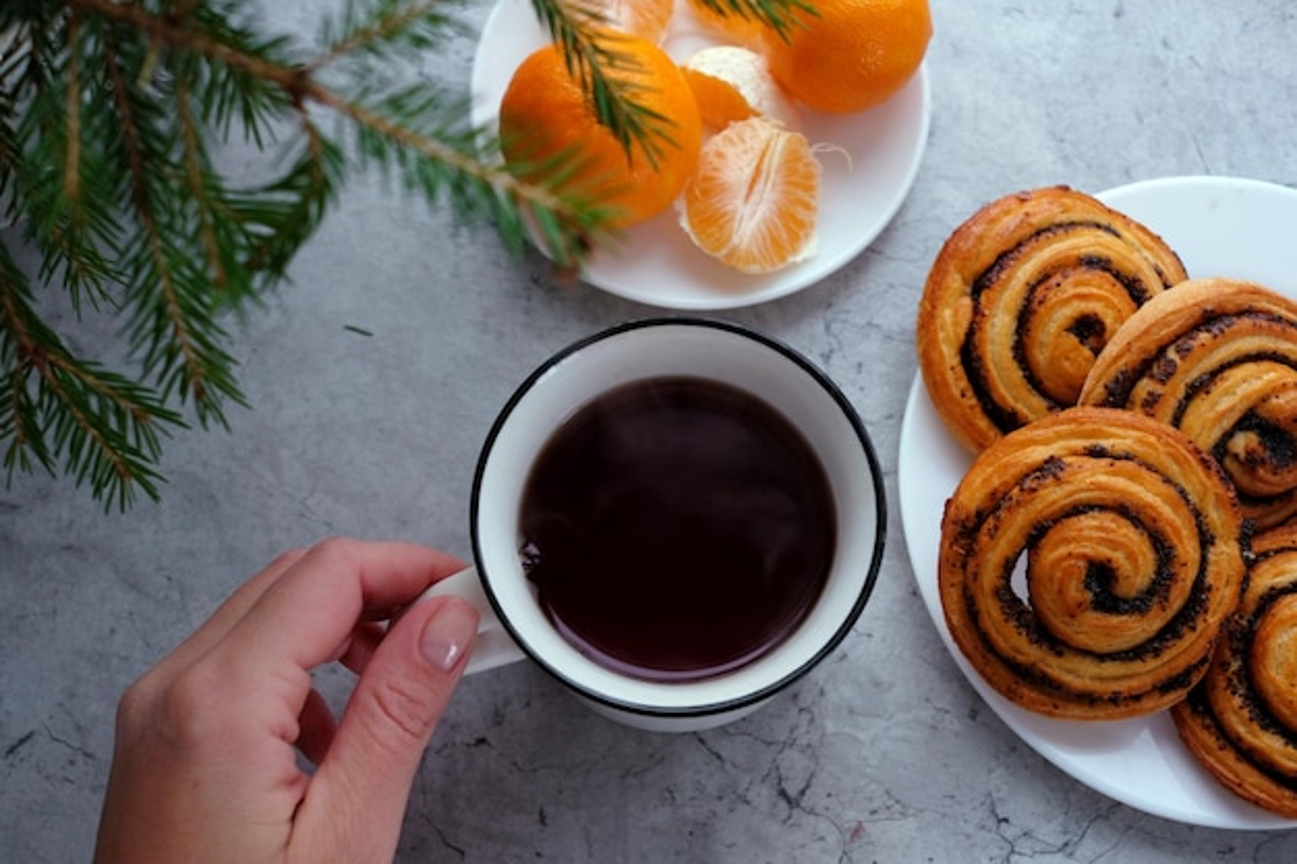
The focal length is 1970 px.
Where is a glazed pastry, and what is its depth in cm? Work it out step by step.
Pixel: (1092, 562)
Opposite edges: (1030, 707), (1150, 421)
Apparent size = sqrt((1150 - 1030)**2 + (707 - 421)**2) = 310 px
Physical size ~ 7.8 cm
Depth = focal length * physical size / apparent size = 1970 * 7.8 / 310 = 49.6 cm
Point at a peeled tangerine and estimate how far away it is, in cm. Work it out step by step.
Pixel: (755, 197)
Opposite edges: (744, 272), (765, 119)
Apparent size = sqrt((765 - 744)**2 + (272 - 119)**2) = 154 px
Physical size ~ 4.2 cm
Depth = focal length * physical size / apparent size = 1970 * 4.2 / 154 = 53.7 cm
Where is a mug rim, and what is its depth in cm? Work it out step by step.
Pixel: (788, 357)
Opposite edges: (502, 411), (858, 614)
Apparent size = sqrt((858 - 502)**2 + (614 - 411)**2) = 410 px
Physical size ~ 9.2 cm
Depth = focal length * physical size / apparent size = 1970 * 9.2 / 410 = 44.2 cm
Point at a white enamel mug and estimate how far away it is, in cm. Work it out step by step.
Pixel: (616, 371)
Opposite edges: (471, 661), (852, 409)
Apparent size = sqrt((852 - 471)**2 + (661 - 409)**2) = 457 px
Physical size ~ 10.5 cm
Depth = focal length * physical size / apparent size = 1970 * 10.5 / 457 = 45.3 cm
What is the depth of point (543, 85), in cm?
51.2
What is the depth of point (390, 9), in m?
0.366
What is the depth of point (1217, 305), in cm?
50.8
